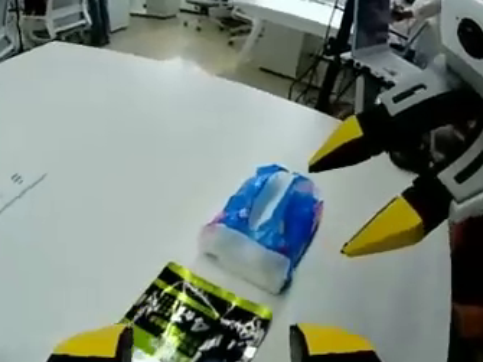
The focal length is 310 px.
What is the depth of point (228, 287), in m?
0.297
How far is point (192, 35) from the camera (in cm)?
351.9
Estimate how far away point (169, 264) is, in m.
0.306
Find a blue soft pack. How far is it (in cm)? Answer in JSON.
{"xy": [263, 222], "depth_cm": 28.0}
